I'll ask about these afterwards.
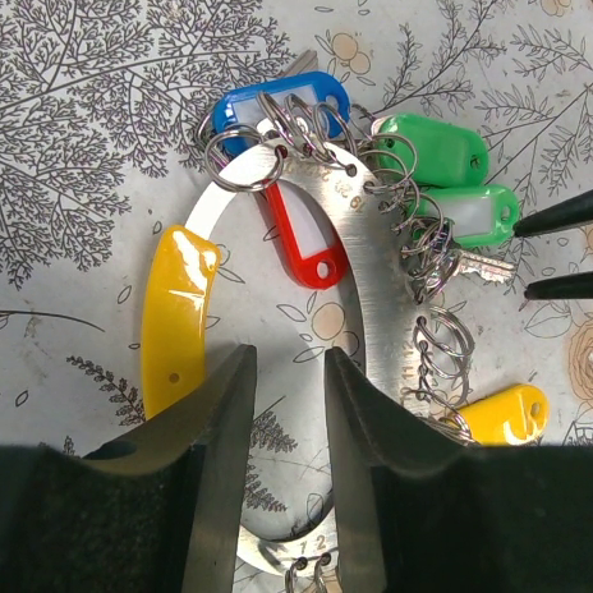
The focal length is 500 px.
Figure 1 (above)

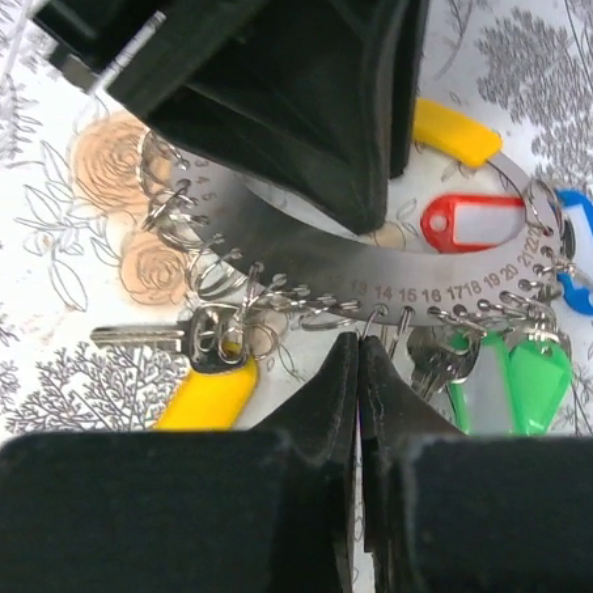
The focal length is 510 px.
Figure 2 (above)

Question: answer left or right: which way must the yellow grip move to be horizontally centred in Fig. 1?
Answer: Right

